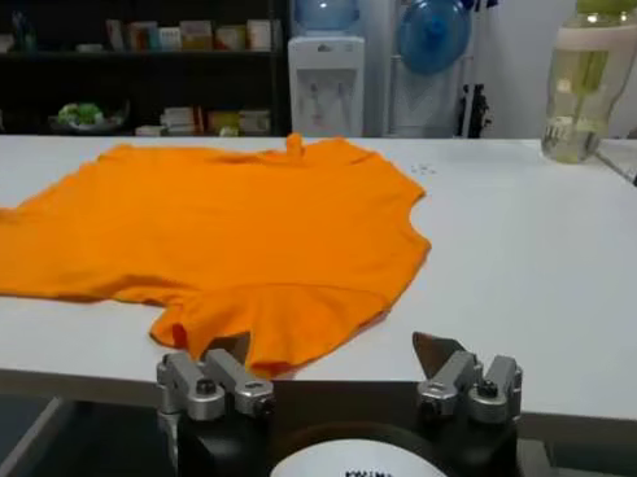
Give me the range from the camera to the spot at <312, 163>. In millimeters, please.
Roughly 683 millimeters.
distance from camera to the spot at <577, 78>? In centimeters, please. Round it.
It's roughly 60 centimeters from the lens.
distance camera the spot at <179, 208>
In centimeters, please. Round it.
I'd estimate 56 centimeters.
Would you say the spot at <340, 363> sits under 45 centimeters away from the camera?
Yes
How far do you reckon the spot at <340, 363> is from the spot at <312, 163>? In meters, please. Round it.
~0.42 meters
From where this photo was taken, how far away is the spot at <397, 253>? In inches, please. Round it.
It's roughly 18 inches from the lens.
